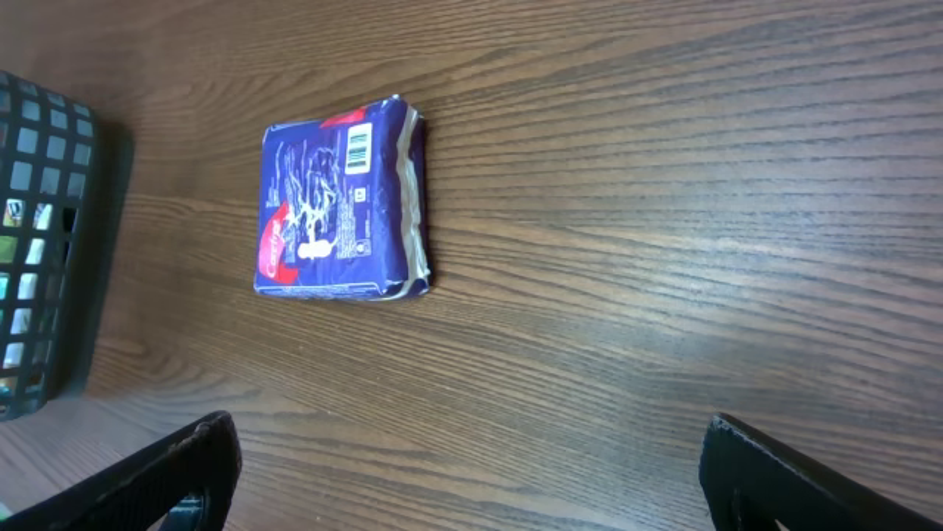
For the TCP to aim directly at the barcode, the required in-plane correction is 7.0 centimetres to the left and 2.0 centimetres up.
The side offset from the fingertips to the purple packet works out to 8.2 centimetres to the left.
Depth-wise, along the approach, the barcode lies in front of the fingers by 24.4 centimetres.
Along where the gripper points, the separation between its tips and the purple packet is 22.2 centimetres.
